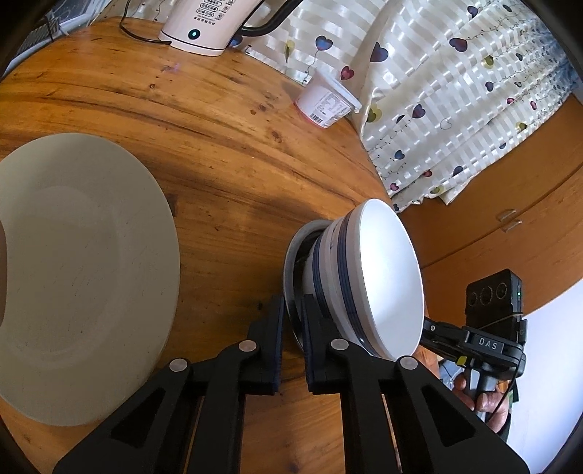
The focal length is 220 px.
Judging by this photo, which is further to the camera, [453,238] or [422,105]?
[453,238]

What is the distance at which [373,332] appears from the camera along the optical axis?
10.8cm

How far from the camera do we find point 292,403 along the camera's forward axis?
0.430ft

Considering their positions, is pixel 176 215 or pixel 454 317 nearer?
pixel 176 215

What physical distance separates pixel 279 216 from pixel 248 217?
0.04m

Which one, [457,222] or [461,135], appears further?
[457,222]

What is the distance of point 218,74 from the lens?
0.27m

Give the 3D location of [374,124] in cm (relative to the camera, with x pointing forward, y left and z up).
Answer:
(64.0, -28.4, 40.4)

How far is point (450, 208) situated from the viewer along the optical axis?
2.800 feet

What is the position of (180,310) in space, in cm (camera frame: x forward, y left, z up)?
(11.8, 6.5, -3.9)

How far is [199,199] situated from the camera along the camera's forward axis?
159 millimetres

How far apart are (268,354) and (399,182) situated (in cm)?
104.0

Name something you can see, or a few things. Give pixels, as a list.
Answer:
- beige plate [84,276]
- cream-striped curtain [455,91]

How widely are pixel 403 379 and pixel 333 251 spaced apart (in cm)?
7.6

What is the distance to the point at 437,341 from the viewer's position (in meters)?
0.19

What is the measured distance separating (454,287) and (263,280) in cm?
99.0

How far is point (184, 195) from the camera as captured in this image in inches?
5.97

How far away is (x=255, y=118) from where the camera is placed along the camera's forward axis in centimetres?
26.3
